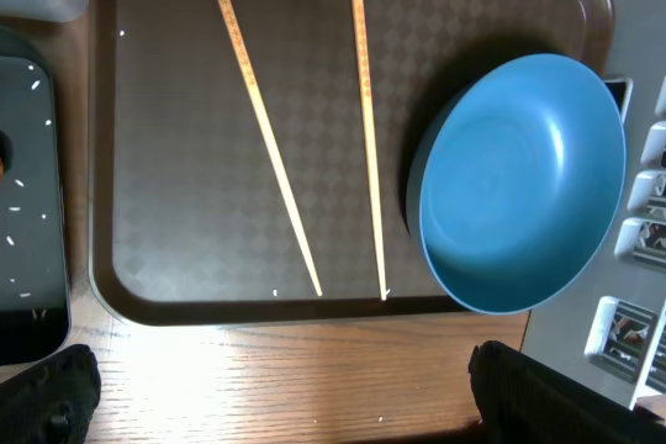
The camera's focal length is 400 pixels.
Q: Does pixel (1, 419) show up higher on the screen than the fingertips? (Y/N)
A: N
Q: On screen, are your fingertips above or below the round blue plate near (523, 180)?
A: below
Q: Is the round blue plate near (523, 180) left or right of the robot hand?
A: right
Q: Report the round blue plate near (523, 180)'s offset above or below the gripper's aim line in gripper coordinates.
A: 2.0in down
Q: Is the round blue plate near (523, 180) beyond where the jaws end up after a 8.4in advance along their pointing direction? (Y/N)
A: Y
